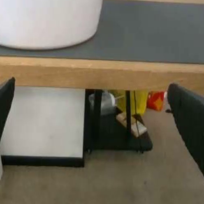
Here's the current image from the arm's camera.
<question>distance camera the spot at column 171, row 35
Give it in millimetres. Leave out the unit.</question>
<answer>371</answer>
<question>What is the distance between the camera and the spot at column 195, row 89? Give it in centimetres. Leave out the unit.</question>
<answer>28</answer>
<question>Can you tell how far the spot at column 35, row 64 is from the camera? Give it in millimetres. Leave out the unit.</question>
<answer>240</answer>
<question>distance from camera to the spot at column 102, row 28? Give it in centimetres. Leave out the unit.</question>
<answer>36</answer>
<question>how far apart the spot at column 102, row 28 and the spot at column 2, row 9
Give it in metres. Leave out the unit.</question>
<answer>0.18</answer>
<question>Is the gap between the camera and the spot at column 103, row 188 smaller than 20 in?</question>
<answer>nope</answer>
